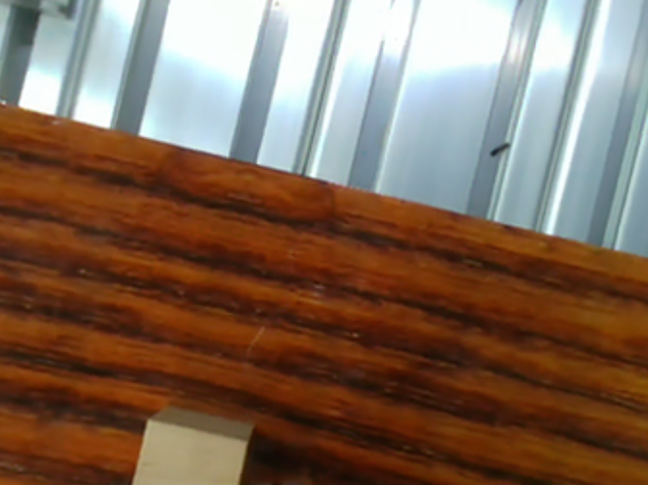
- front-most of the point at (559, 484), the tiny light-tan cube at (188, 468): the tiny light-tan cube at (188, 468)
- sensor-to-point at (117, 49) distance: 28.7 cm
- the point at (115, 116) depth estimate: 28.7 cm
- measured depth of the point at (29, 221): 28.3 cm
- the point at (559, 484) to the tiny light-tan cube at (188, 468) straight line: 12.6 cm
